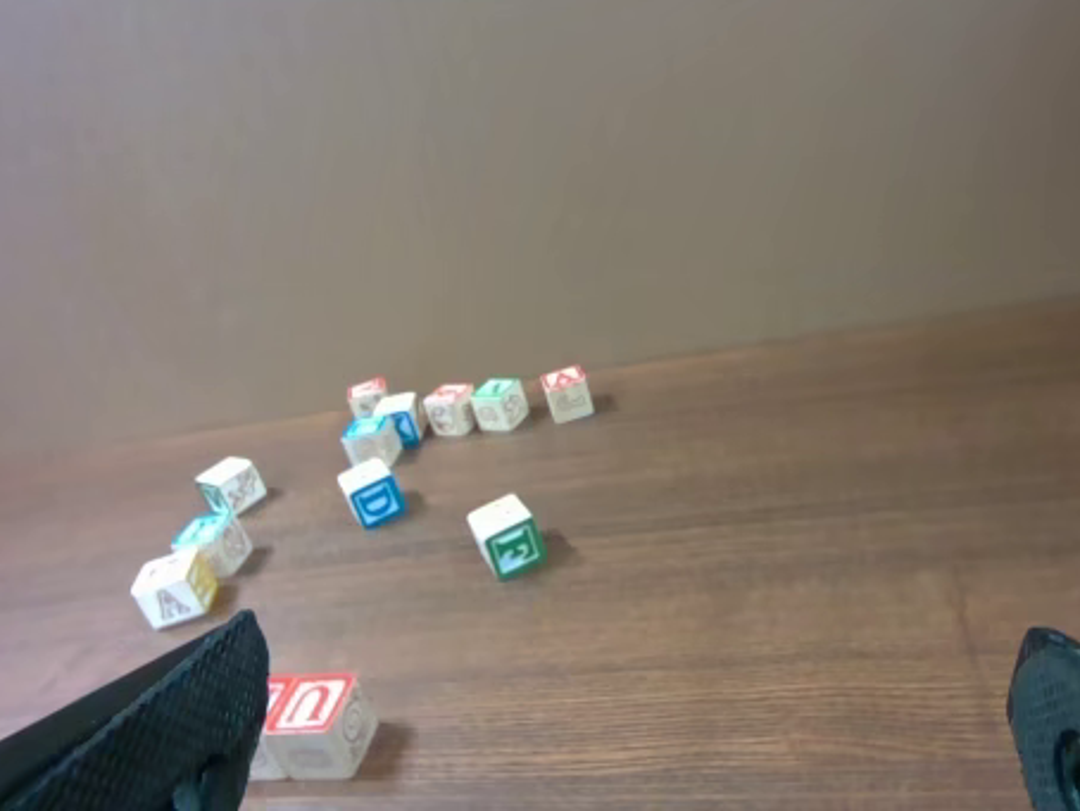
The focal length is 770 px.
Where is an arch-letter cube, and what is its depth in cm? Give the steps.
Location: (174, 586)
Opposite edges: (162, 556), (185, 619)
Size in pixels = √((185 - 162)² + (619 - 556)²) = 67 px
Physical size ≈ 3.9 cm
Depth = focal length × physical size / size in pixels = 770 × 3.9 / 67 = 44.8 cm
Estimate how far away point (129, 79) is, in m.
0.58
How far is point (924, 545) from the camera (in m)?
0.38
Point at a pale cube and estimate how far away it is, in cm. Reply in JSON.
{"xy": [231, 488], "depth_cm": 54.9}
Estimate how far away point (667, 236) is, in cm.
59.8
